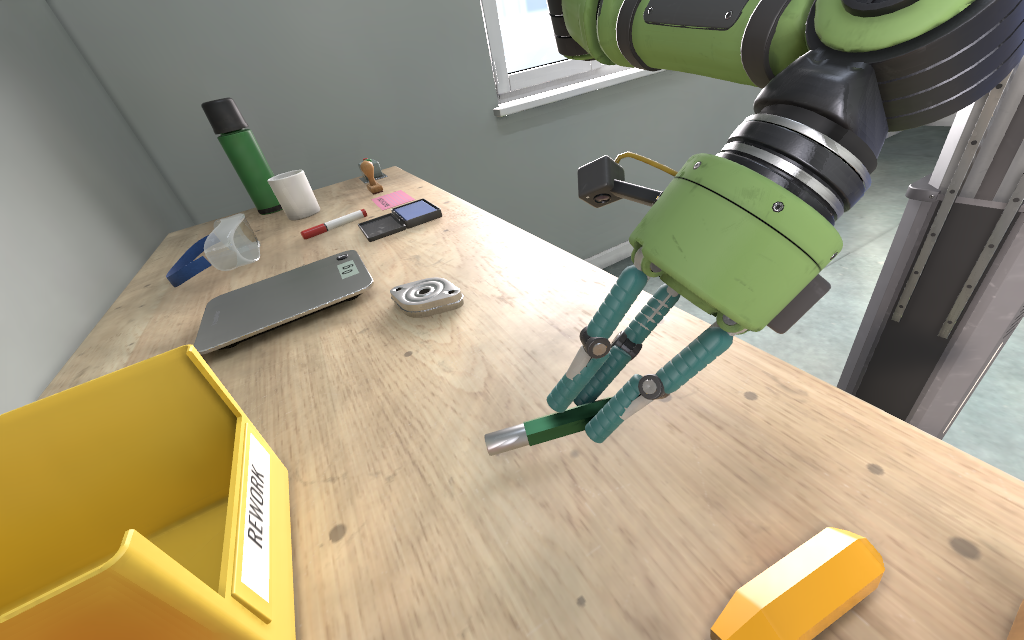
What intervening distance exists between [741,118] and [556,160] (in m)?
1.31

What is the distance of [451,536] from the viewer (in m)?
0.24

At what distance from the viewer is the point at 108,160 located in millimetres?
934

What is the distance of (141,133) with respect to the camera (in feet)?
3.86

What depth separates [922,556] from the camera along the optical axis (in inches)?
7.48

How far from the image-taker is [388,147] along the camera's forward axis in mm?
1508

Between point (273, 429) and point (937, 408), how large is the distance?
94.4cm

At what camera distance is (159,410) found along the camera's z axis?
24.6 cm

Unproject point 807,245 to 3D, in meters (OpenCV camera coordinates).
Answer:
(0.123, -0.031, 0.164)

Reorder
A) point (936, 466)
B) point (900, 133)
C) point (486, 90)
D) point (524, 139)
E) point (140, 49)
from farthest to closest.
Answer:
point (900, 133) > point (524, 139) > point (486, 90) > point (140, 49) > point (936, 466)

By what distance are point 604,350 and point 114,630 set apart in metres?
0.22

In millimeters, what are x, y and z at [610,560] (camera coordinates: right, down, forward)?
(53, 130, 213)

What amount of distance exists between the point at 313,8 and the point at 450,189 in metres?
0.71

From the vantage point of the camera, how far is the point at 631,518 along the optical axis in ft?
0.75

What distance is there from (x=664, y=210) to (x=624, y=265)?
2.19 m

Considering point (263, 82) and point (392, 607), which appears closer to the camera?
point (392, 607)

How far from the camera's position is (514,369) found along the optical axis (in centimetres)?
35.5

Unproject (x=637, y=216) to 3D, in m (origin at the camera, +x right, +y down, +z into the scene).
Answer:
(0.724, -0.597, 2.274)

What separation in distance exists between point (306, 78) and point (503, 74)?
769mm

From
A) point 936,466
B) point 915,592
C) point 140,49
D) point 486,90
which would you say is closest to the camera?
point 915,592

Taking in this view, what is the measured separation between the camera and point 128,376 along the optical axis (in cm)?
23.1

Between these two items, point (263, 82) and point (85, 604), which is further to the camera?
point (263, 82)

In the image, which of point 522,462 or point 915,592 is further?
point 522,462
